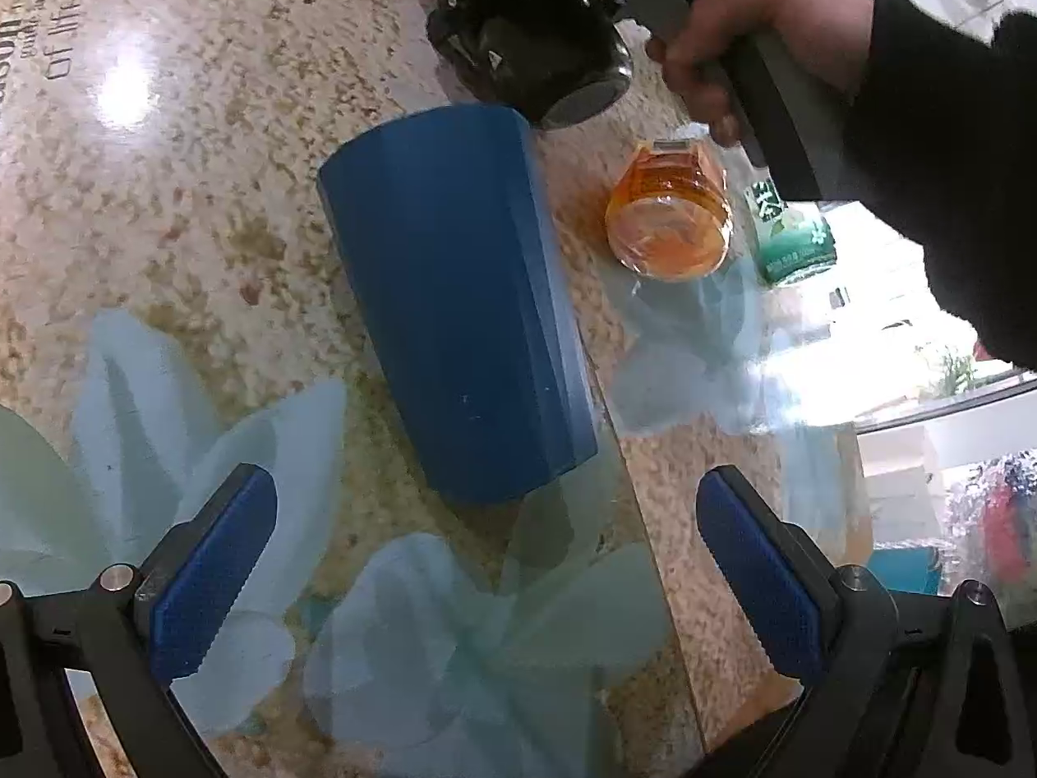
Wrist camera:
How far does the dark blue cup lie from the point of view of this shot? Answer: ~13.6 centimetres
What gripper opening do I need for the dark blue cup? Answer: ~6.3 centimetres
